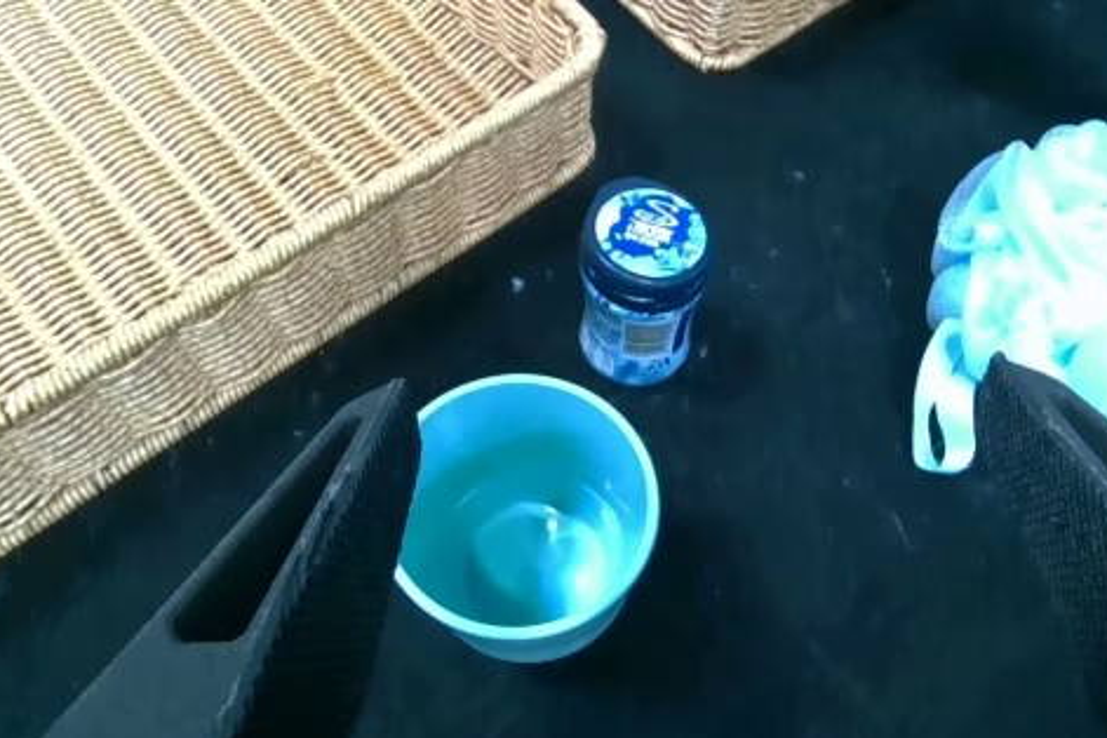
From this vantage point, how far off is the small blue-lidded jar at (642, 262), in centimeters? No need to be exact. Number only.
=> 27
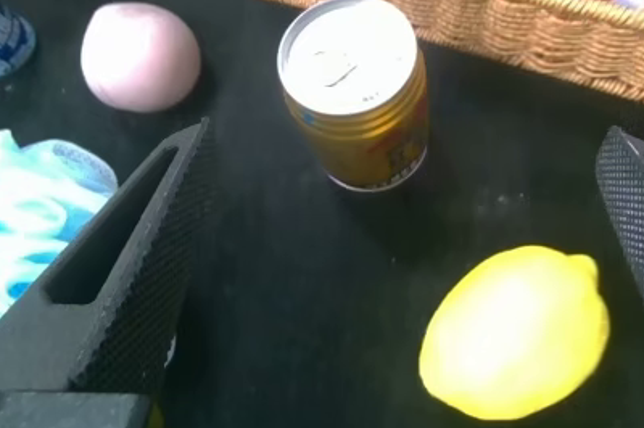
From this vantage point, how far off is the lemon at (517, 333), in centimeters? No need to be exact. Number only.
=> 21
